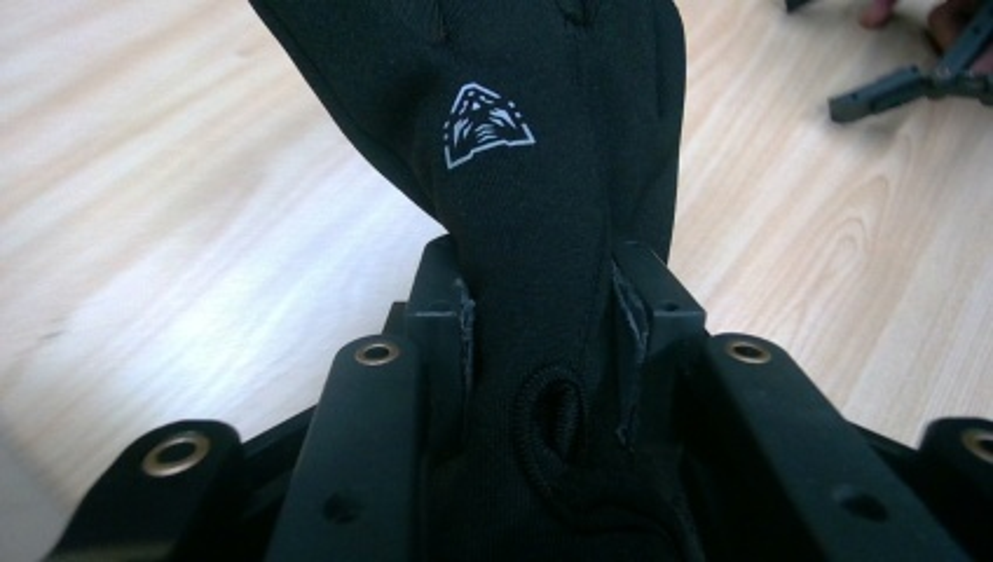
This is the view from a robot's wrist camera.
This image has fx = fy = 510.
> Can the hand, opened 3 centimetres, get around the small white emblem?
Yes.
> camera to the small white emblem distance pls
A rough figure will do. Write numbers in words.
Nine centimetres.
